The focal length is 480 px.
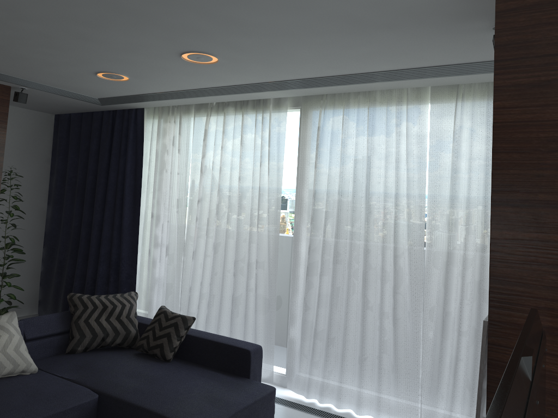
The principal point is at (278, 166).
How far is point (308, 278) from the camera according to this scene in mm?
4013

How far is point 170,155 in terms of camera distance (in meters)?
5.09

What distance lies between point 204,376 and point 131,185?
2.45 metres

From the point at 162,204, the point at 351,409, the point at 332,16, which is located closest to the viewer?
the point at 332,16

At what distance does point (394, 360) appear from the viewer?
3601mm

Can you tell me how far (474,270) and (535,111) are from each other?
1949 mm

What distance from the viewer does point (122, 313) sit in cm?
407

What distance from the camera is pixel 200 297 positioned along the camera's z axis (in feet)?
15.3

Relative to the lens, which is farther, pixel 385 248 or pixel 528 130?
pixel 385 248

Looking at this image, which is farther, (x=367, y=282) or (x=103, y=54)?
(x=367, y=282)

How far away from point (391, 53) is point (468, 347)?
214 centimetres

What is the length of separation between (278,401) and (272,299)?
0.82 metres

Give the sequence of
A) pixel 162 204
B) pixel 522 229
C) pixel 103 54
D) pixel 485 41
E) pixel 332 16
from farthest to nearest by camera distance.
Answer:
pixel 162 204, pixel 103 54, pixel 485 41, pixel 332 16, pixel 522 229

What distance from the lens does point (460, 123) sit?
3.52m

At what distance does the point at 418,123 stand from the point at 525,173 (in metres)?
1.95

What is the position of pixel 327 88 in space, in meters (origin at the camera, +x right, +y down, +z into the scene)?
(0.39, -0.63, 3.89)

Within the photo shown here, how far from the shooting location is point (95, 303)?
4028 millimetres

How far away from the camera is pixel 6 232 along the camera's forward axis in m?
5.53

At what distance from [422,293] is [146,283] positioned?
9.64 ft

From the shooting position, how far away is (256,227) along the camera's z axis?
4.48 meters

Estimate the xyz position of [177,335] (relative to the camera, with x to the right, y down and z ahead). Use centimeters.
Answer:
(-80, 135, 382)

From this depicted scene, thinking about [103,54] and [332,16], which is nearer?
[332,16]

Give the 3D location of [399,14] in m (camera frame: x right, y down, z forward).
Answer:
(0.58, -0.74, 2.34)
